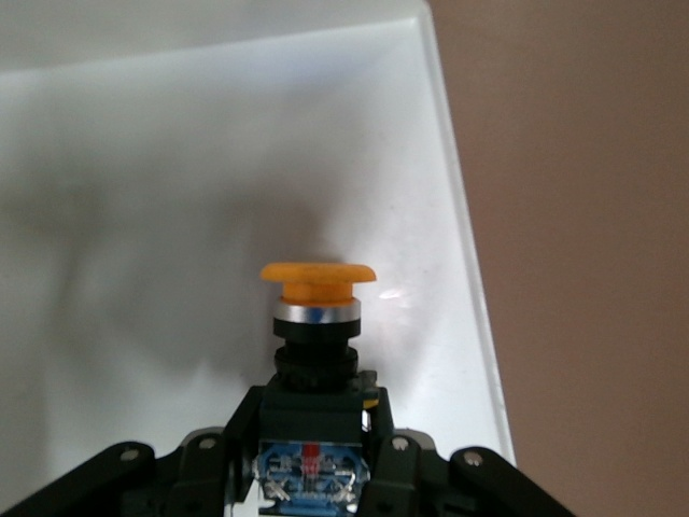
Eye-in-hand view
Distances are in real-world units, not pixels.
I want to know how far point 351,220 is from point 469,57.
=> Looks like 9 centimetres.
I want to know how far point 52,217 is from point 474,413.
=> Looks like 21 centimetres.
I want to know how far point 479,103 is from point 494,295.
=> Looks like 9 centimetres.
i need the depth for point 479,103
=> Roughly 19 centimetres from the viewpoint.
What's the range from the camera to point 52,217?
=> 18 centimetres or so.
Depth of point 494,295 from the viewer?
=> Roughly 19 centimetres from the viewpoint.
Compute the depth of point 351,220 in camera coordinates.
=> The depth is 18 centimetres.
Is point 445,124 more distant from the camera than 8 centimetres?
=> yes
